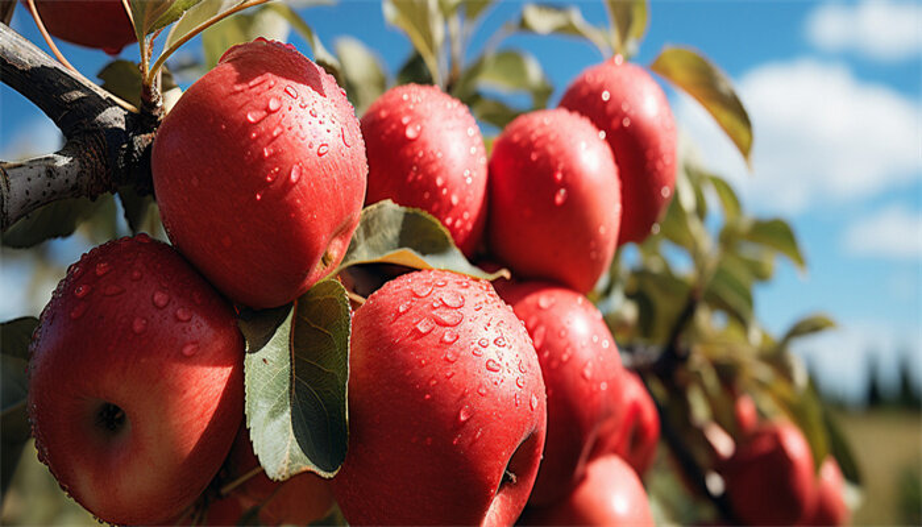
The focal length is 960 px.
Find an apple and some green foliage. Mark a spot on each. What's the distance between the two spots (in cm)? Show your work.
Apple: pixel (262, 173), depth: about 29.3 cm
Green foliage: pixel (298, 382), depth: about 30.5 cm
Offset across the image: about 6.6 cm
Depth offset = 30.5 - 29.3 = 1.2 cm
Straight-line distance = sqrt(offset across the image^2 + depth offset^2) = sqrt(6.6^2 + 1.2^2) = 6.7 cm
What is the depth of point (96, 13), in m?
0.363
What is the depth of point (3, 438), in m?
0.371
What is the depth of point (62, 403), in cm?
29.1
